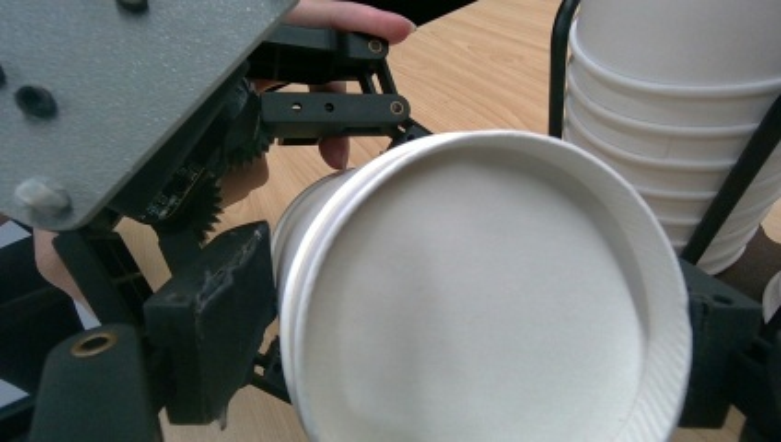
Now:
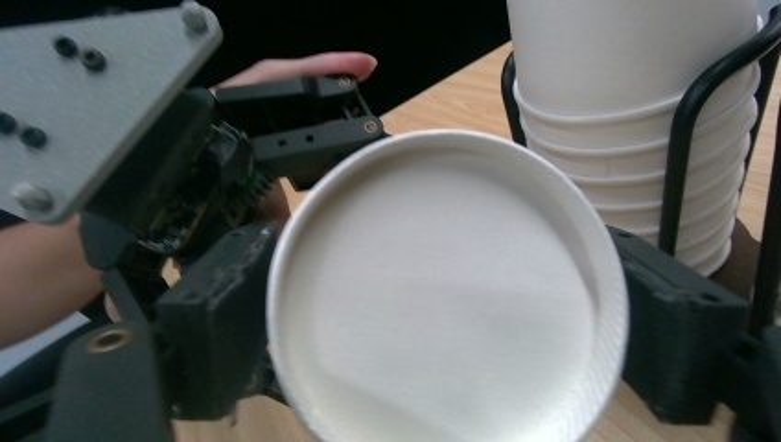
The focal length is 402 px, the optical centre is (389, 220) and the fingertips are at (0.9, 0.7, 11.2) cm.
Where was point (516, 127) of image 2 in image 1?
[556, 83]
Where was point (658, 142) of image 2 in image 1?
[741, 128]
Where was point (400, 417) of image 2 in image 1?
out of view
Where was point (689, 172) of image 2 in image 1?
[766, 163]
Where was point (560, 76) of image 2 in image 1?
[644, 28]
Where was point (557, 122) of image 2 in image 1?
[620, 85]
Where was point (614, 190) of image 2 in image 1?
[665, 174]
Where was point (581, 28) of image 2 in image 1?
out of view
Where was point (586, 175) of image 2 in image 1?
[638, 153]
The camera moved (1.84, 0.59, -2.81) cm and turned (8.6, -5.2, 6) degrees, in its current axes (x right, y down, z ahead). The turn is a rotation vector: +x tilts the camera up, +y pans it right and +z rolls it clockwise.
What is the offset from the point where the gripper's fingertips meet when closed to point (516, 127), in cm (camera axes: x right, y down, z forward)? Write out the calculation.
In image 1: (556, 83)
Lens distortion: small
With the camera's turn undone = (556, 83) rotated by (-8.6, 5.2, -6) degrees = (580, 125)
Parallax in x = 580 - 516 = 64 px
Pixels from centre = 580 - 389 = 191 px
Depth = (focal length · move right - pixels from centre · move ahead) / parallax = (402 · 1.84 - 191 · (-2.81)) / 64 = (739.68 - (-536.71)) / 64 = 1276.39 / 64 = 19.9 cm
Right of the camera = (x - centre x) · depth / focal length = (516 - 389) · 19.9 / 402 = 6.3 cm
Down from the camera = (y - centre y) · depth / focal length = (127 - 220) · 19.9 / 402 = -4.6 cm
From the fingertips = (right, down, depth) - fingertips = (6.3, -4.6, 19.9) - (0.9, 0.7, 11.2) = (5.4, -5.3, 8.7) cm
Between the fingers? no
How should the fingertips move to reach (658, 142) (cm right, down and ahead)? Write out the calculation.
In image 1: (741, 128)
Lens distortion: small
With the camera's turn undone = (741, 128) rotated by (-8.6, 5.2, -6) degrees = (789, 145)
Parallax in x = 789 - 658 = 131 px
Pixels from centre = 789 - 389 = 400 px
Depth = (focal length · move right - pixels from centre · move ahead) / parallax = (402 · 1.84 - 400 · (-2.81)) / 131 = (739.68 - (-1124)) / 131 = 1863.68 / 131 = 14.2 cm
Right of the camera = (x - centre x) · depth / focal length = (658 - 389) · 14.2 / 402 = 9.5 cm
Down from the camera = (y - centre y) · depth / focal length = (142 - 220) · 14.2 / 402 = -2.8 cm
From the fingertips = (right, down, depth) - fingertips = (9.5, -2.8, 14.2) - (0.9, 0.7, 11.2) = (8.6, -3.5, 3.0) cm
Between the fingers? no
